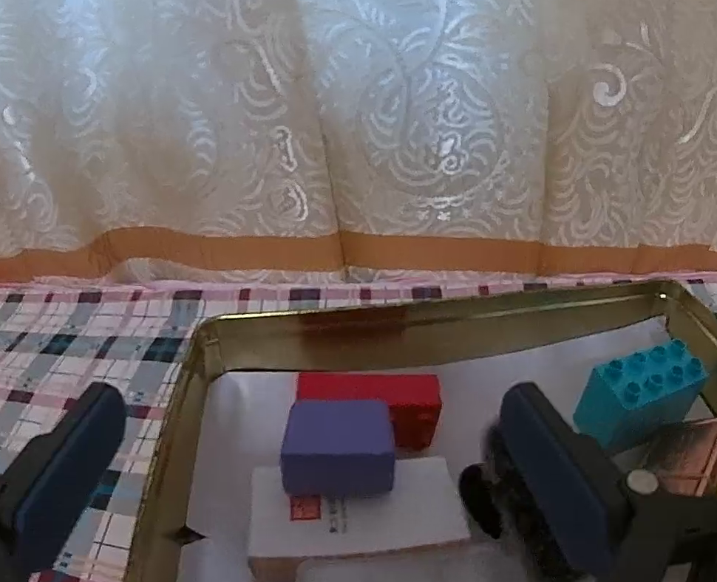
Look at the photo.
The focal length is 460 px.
Tell me how far into the scene the shallow gold metal tin located at (207, 337) sits, measured from the camera. (Unit: centimeters) Answer: 21cm
What is the depth value of the purple rectangular block located at (338, 455), in centimeters? Answer: 14cm
What's the camera's distance to the red studded brick located at (399, 399), in centimeters? Answer: 19cm
Is it the point at (599, 244) or the white flat box located at (362, 521) that's farther from the camera? Answer: The point at (599, 244)
